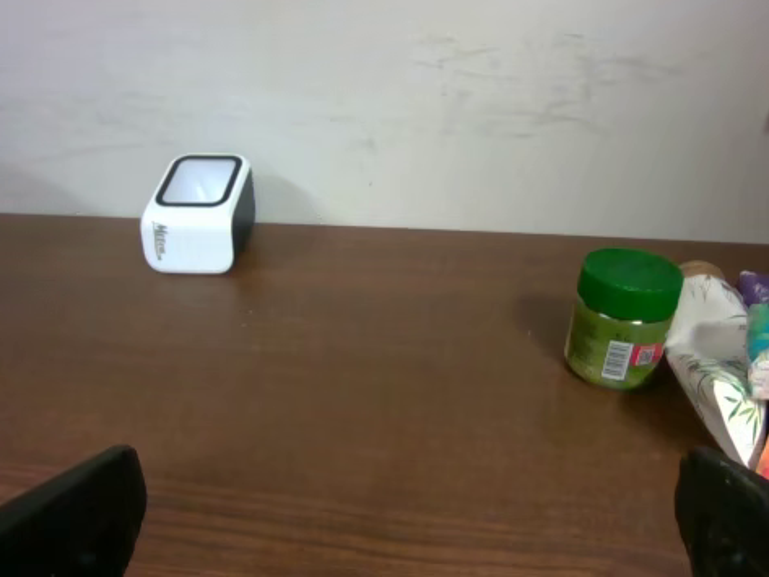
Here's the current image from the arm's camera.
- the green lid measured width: 0.062m.
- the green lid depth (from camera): 0.339m.
